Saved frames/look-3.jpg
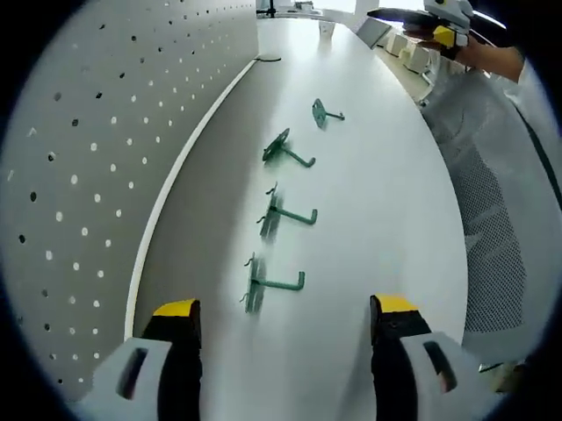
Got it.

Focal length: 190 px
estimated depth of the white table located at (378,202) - 16.5 cm
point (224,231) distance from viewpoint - 15.3 cm
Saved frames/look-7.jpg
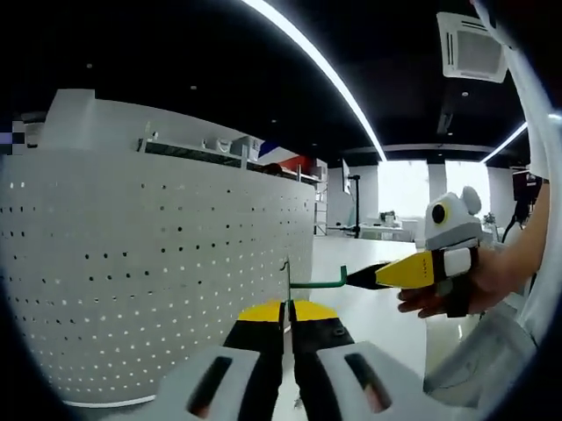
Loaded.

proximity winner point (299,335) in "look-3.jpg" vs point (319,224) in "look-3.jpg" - Point (299,335) in "look-3.jpg"
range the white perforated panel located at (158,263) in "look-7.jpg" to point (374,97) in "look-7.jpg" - 340.6 cm
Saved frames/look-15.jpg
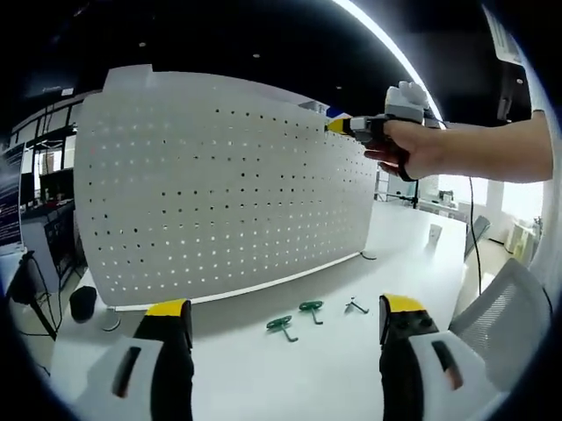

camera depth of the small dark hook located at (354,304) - 31.1 cm
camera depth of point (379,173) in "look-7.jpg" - 474.1 cm
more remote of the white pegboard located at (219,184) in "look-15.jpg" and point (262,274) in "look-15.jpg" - Point (262,274) in "look-15.jpg"
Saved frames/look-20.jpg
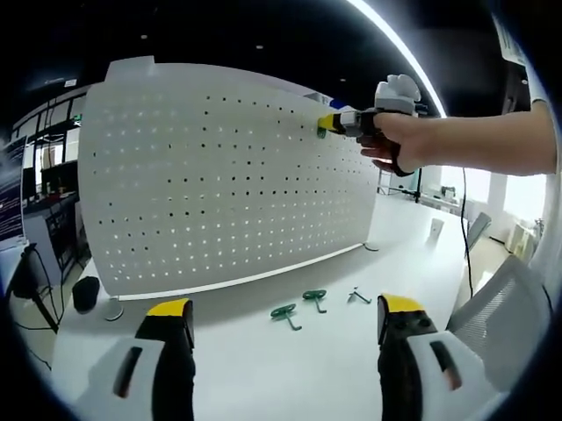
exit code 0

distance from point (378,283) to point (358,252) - 16.5 cm
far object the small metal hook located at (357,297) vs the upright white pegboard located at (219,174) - The small metal hook
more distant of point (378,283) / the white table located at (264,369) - Point (378,283)
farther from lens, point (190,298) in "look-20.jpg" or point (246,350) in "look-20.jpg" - Point (190,298) in "look-20.jpg"
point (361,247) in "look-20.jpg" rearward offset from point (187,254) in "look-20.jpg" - 27.6 cm
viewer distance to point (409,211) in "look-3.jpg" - 16.1 cm
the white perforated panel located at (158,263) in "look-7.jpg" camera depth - 18.4 cm
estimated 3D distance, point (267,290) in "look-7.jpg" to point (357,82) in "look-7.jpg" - 296.0 cm
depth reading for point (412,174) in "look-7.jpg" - 418.0 cm
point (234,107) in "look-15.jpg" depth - 25.8 cm
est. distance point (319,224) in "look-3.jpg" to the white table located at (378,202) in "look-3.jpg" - 6.6 cm
